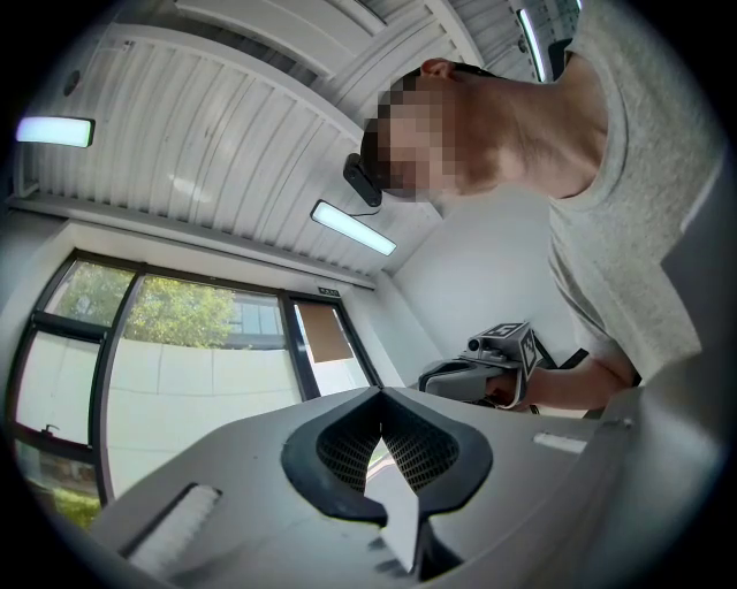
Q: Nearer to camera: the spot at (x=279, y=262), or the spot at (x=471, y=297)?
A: spot at (x=279, y=262)
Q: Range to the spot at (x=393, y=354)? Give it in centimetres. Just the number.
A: 209
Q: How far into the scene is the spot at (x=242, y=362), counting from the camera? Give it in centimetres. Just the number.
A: 124
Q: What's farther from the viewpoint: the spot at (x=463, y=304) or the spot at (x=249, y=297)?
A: spot at (x=463, y=304)
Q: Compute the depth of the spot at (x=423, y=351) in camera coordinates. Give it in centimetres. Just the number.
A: 233
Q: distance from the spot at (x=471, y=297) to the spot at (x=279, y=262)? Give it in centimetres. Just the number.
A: 252
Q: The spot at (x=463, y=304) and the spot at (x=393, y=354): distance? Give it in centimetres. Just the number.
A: 120
